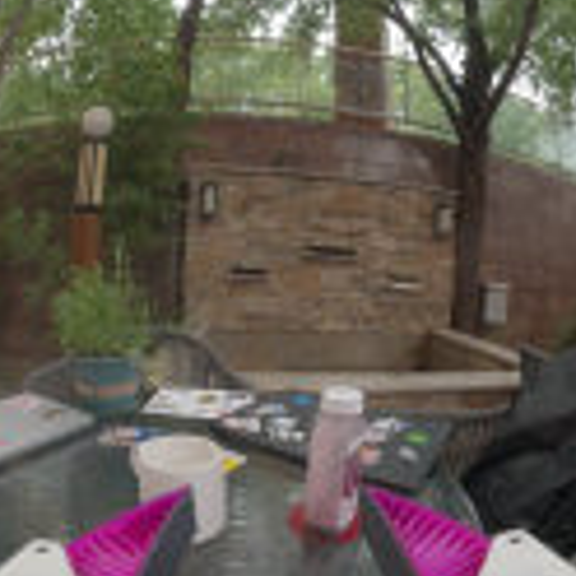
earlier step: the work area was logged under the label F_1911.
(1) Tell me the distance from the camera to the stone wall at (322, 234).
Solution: Approximately 362 cm
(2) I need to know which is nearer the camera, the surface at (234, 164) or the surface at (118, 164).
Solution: The surface at (118, 164)
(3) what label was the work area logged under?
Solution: it was logged under F_1911.
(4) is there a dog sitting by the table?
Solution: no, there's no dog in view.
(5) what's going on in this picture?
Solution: a gripper with bright pink fingers is reaching over an outdoor patio table that holds a mug, a bottle, a potted plant and some laptops covered in stickers.
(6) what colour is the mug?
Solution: the mug is white.
